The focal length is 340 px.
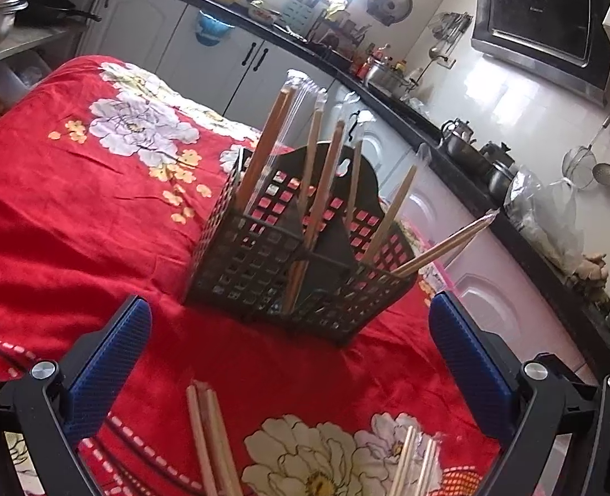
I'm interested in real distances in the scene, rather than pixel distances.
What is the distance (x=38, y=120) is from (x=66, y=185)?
13.2 centimetres

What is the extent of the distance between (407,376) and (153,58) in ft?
5.37

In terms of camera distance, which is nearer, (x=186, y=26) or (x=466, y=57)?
(x=186, y=26)

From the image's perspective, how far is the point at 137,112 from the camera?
426 mm

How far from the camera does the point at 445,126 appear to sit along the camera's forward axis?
1119 mm

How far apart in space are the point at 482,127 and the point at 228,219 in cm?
156.6

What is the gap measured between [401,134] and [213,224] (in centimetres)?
92.2

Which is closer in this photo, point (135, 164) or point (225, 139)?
point (135, 164)

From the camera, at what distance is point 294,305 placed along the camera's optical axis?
303mm

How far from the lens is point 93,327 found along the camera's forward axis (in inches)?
8.06

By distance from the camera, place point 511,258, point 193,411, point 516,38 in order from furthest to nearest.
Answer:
1. point 516,38
2. point 511,258
3. point 193,411

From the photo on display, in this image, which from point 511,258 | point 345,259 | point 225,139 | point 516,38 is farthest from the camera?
point 516,38

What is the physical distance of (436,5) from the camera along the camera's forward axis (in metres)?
1.81

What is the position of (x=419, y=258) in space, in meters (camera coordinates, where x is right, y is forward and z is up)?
(0.100, 0.289, -0.010)

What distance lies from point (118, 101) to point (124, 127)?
0.06 m

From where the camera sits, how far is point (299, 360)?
11.59 inches

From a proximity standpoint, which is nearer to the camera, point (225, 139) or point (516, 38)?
point (225, 139)

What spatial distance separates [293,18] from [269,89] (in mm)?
673

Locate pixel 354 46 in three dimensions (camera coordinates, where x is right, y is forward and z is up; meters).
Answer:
(0.332, 1.874, 1.256)

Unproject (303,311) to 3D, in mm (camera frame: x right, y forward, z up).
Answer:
(-1, 309, -58)

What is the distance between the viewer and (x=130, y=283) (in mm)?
248

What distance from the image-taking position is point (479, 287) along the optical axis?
66.6 centimetres

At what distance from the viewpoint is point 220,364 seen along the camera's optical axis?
0.808 ft
